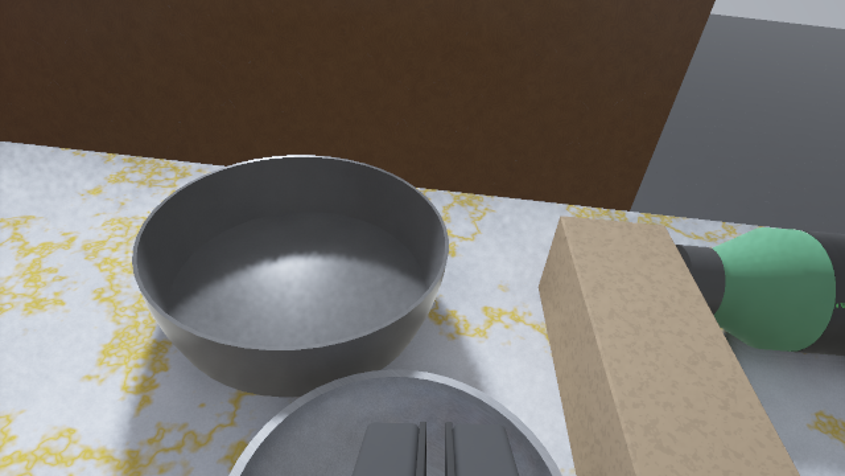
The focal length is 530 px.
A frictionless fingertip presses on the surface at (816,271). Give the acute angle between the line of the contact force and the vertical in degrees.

32

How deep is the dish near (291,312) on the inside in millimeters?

29

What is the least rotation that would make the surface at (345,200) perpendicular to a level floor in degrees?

14

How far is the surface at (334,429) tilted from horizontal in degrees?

46

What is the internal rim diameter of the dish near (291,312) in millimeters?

116

